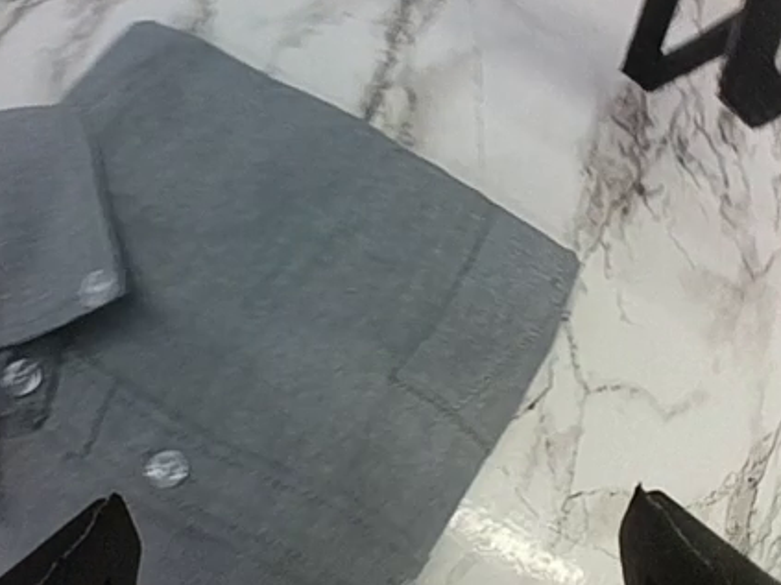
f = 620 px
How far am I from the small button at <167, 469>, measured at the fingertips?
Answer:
4.3 in
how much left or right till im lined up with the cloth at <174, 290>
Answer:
2.7 in to the left
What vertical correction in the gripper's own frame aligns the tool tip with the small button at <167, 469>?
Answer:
2.3 in down
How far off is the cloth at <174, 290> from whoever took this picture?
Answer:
7.8 in
